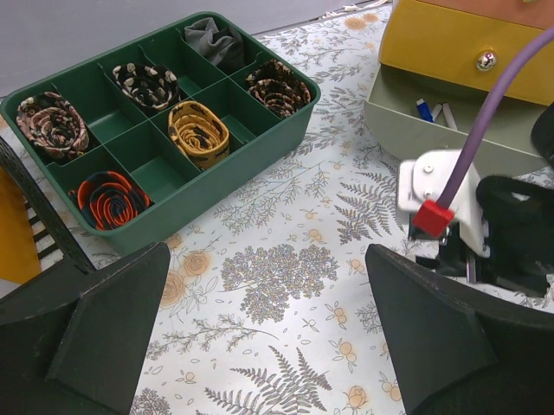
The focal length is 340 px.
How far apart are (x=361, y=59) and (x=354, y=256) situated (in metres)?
0.369

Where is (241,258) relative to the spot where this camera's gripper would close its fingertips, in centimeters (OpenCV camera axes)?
(-3.1, 3.7, 23.7)

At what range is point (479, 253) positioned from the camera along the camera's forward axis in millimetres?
239

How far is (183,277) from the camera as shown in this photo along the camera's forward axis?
0.372 m

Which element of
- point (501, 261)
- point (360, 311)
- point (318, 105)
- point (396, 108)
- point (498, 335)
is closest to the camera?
point (498, 335)

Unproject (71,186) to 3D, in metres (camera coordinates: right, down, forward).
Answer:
(-0.219, -0.027, 0.371)

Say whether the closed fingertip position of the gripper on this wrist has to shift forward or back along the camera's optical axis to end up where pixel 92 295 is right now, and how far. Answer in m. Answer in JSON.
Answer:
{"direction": "back", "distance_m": 0.061}

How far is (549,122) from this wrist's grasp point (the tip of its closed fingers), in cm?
16.9

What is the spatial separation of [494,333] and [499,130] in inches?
19.12

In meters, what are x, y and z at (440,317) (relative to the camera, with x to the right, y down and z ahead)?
(0.044, 0.028, 0.086)

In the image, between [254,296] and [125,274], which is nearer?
[125,274]

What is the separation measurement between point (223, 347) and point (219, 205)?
165 mm

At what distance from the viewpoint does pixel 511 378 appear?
0.062m

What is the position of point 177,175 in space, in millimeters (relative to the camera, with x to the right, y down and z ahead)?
(-119, -45, 432)

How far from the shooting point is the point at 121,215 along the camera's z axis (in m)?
0.367

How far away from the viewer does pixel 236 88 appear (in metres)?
0.431

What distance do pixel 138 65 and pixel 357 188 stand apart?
0.328 metres

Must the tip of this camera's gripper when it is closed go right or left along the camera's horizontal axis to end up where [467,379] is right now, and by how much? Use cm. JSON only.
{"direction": "right", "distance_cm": 4.5}

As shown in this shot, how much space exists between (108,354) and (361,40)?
2.146ft

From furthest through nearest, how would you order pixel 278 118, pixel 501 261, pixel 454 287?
pixel 278 118 → pixel 501 261 → pixel 454 287

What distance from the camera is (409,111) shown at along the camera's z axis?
0.480m

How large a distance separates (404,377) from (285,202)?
324 millimetres

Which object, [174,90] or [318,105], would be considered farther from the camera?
[318,105]

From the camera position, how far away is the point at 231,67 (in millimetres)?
458

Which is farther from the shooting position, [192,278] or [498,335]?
[192,278]

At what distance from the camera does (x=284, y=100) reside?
0.449 m

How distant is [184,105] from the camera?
0.393 meters
